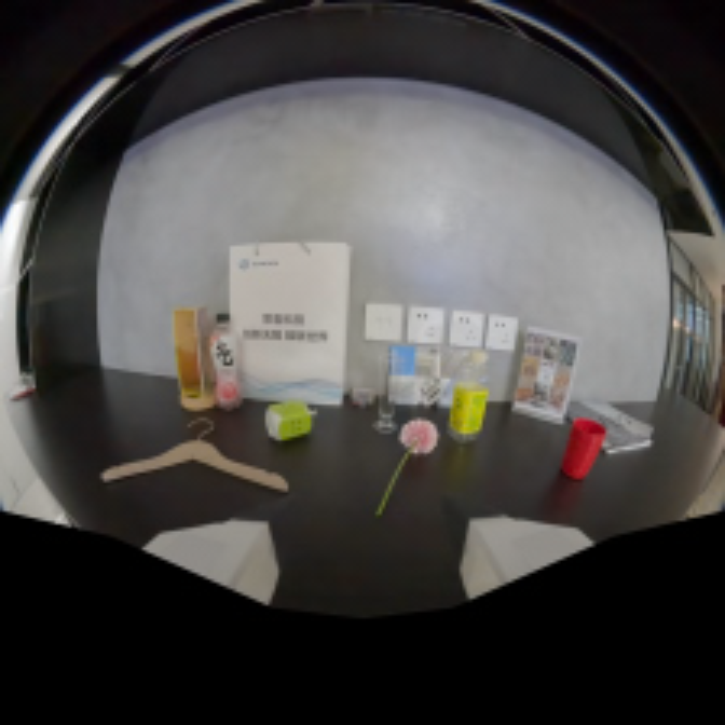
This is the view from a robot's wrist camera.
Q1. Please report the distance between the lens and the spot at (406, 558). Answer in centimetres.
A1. Around 24.6cm.

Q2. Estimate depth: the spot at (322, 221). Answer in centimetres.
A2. Around 60.8cm.

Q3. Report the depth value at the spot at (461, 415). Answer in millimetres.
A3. Around 485mm.

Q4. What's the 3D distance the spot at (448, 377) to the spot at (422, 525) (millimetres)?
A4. Around 437mm.

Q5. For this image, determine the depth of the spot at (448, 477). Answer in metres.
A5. Around 0.394m.

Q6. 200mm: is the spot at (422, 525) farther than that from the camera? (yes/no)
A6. Yes.

